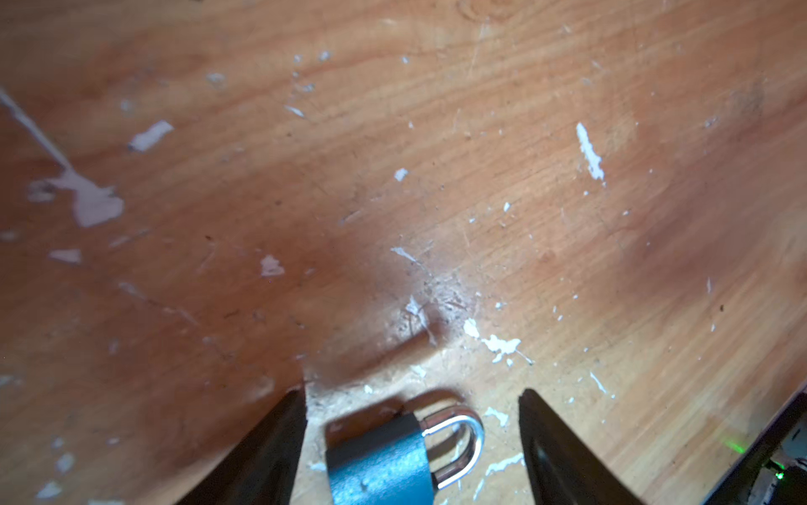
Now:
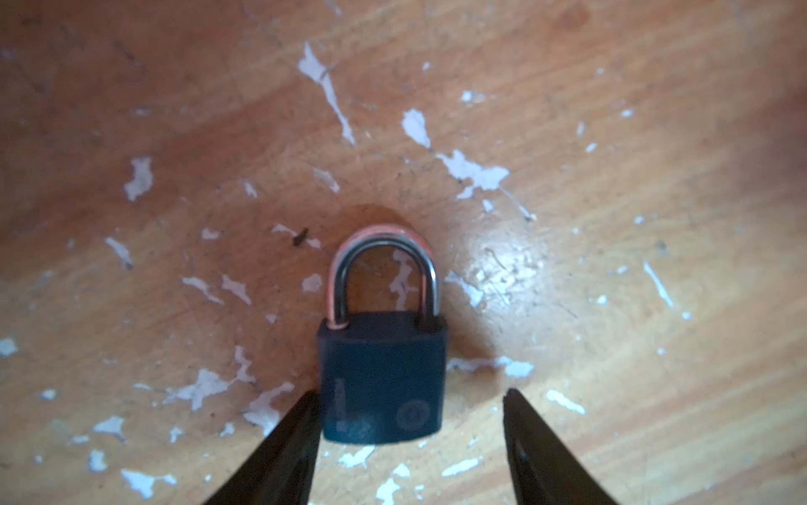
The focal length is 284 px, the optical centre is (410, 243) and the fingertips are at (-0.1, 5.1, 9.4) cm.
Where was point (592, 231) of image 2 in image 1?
[564, 362]
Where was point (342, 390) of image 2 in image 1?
out of view
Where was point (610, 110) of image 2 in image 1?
[567, 297]
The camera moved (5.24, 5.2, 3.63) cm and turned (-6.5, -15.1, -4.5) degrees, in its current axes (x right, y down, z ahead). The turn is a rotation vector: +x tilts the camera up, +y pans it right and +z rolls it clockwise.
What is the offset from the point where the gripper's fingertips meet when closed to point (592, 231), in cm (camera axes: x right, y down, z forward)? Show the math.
In image 1: (564, 362)
Lens distortion: small, but non-square pixels can throw off triangulation
Estimated depth ≈ 8.9 cm
Right of the camera = (x - centre x) × depth / focal length = (592 - 410) × 8.9 / 284 = 5.7 cm
Down from the camera = (y - centre y) × depth / focal length = (231 - 243) × 8.9 / 284 = -0.4 cm
From the fingertips = (right, down, depth) - fingertips = (5.7, -0.4, 8.9) - (-0.1, 5.1, 9.4) = (5.8, -5.5, -0.5) cm
Would the fingertips close on that exact spot? no
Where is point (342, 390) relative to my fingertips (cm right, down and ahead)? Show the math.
In image 1: out of view, so can't triangulate
Estimated depth ≈ 8.0 cm
Right of the camera ≈ -1.9 cm
Down from the camera ≈ 3.9 cm
From the fingertips = (right, down, depth) - fingertips = (-1.9, 3.9, 8.0) - (-0.1, 5.1, 9.4) = (-1.8, -1.2, -1.4) cm
Would the fingertips close on that exact spot? maybe
